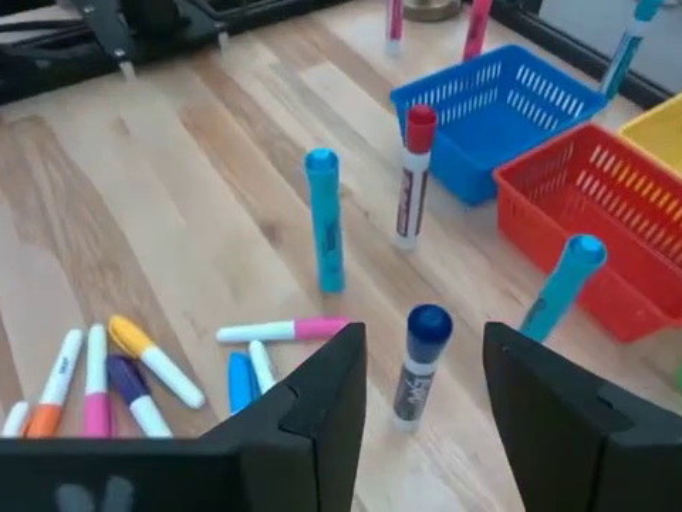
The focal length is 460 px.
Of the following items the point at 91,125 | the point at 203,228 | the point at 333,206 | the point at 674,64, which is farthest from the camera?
the point at 674,64

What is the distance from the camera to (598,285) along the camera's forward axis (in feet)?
0.92

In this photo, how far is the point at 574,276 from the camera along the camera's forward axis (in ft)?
0.68

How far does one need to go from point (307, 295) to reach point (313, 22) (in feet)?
1.28

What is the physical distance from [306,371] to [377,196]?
0.32m

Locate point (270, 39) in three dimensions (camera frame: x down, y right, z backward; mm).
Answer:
(-251, -80, -542)

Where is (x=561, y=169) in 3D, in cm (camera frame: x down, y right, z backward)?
(-7.1, 18.3, -36.5)

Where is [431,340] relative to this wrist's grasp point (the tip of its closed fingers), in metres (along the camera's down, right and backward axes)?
(0.014, 0.016, -0.072)

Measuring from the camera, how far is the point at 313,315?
32.0cm

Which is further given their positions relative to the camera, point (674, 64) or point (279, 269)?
point (674, 64)

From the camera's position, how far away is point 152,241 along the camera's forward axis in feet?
1.19

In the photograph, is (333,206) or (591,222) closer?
(333,206)

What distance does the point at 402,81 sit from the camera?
48.5 cm

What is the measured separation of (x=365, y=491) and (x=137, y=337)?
0.17 metres

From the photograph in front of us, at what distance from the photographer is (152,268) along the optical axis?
1.142ft

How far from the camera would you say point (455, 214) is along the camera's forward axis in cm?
37.1

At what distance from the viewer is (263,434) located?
5.9cm

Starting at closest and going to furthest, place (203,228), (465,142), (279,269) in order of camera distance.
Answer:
1. (279,269)
2. (203,228)
3. (465,142)

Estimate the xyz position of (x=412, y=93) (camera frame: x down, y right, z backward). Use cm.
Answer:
(-13.7, 6.1, -38.5)

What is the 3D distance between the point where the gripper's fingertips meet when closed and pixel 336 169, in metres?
0.15

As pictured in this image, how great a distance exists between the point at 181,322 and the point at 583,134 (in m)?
0.33

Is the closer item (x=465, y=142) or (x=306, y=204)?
(x=306, y=204)

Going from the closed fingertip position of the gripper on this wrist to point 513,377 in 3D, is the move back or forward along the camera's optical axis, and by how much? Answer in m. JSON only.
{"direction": "back", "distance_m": 0.024}

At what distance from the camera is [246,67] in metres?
0.51

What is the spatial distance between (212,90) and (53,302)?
0.26 m

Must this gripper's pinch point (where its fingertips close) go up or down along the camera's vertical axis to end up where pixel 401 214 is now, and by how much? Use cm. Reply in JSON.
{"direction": "up", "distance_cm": 4.9}

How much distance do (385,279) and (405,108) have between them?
5.64 inches
